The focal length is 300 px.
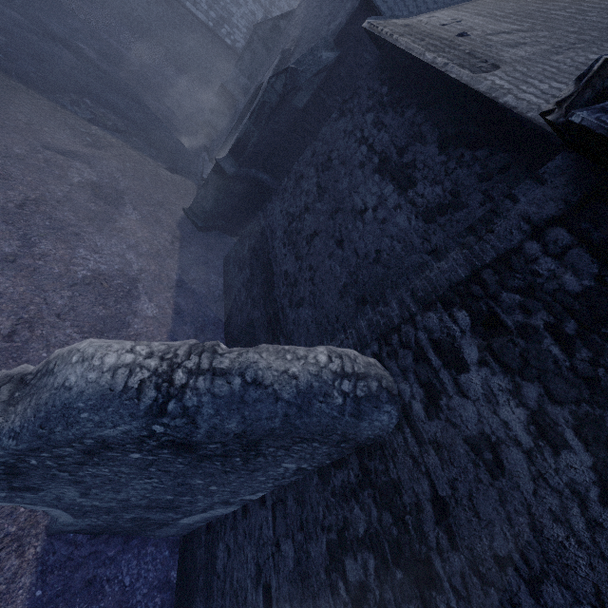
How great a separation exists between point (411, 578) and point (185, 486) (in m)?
2.31

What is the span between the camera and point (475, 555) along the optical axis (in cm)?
200

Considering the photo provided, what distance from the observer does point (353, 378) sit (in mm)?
2699

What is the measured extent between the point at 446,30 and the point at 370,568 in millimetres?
7546

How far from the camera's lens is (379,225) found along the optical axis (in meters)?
4.79

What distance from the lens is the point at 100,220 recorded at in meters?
7.83

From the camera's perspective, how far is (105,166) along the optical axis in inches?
362

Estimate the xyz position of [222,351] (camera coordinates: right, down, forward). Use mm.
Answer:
(-717, 423, 2682)

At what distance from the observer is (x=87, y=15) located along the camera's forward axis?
563 inches

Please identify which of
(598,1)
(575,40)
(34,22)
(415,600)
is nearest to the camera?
(415,600)

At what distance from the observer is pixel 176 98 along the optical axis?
15.8 m

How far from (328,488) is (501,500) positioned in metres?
1.61

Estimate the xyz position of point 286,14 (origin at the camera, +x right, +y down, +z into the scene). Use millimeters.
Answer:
(-701, -11530, 12117)

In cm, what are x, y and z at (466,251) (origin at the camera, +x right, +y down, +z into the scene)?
(149, -48, 279)

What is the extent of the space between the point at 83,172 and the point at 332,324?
8.45 meters

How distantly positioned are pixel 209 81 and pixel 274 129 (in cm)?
1554

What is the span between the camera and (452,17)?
5605mm

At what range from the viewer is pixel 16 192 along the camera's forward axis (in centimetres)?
679

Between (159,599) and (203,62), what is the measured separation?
81.1 feet

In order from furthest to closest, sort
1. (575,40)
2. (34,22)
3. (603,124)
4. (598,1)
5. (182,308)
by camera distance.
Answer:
(34,22) > (182,308) > (598,1) > (575,40) > (603,124)

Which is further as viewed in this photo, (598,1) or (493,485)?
(598,1)

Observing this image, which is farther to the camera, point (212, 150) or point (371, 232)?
point (212, 150)

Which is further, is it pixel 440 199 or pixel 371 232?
pixel 371 232
